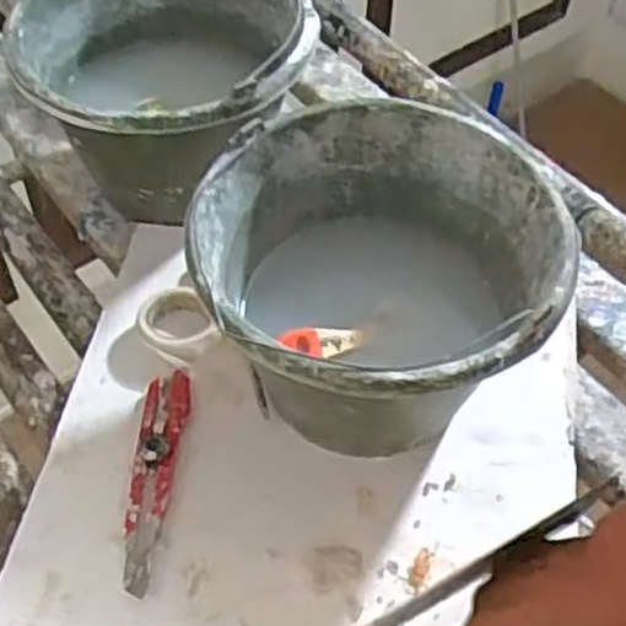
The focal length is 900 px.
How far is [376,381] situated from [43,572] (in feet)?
0.884

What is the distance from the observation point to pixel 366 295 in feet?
2.455

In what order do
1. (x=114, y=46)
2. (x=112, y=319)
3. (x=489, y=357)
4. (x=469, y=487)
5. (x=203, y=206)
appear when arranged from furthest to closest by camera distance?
(x=114, y=46) → (x=112, y=319) → (x=469, y=487) → (x=203, y=206) → (x=489, y=357)

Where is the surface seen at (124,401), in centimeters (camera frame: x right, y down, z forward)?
(-14.3, 6.8, 68.2)

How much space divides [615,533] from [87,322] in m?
0.453

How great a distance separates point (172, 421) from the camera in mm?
659

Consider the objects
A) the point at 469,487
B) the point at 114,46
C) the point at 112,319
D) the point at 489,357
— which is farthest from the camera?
the point at 114,46

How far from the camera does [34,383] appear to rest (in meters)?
0.708

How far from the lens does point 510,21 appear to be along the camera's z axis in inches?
105.50

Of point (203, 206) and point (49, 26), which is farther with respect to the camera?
point (49, 26)

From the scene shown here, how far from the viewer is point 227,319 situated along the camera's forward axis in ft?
1.719

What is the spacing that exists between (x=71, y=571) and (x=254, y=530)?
12.5 centimetres

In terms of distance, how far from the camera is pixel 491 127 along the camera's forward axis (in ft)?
2.956

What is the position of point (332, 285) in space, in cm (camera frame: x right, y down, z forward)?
(1.6, -2.3, 74.0)

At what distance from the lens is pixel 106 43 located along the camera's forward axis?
80.4 cm

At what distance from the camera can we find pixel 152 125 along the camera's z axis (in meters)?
0.651

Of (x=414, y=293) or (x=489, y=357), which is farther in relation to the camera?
(x=414, y=293)

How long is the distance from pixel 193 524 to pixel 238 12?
17.68 inches

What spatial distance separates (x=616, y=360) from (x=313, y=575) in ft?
1.038

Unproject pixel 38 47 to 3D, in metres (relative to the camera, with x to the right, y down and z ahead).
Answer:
(-0.228, -0.221, 0.743)

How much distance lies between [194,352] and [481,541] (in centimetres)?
25.5

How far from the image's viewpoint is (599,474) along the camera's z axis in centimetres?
67.2

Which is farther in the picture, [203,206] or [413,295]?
[413,295]
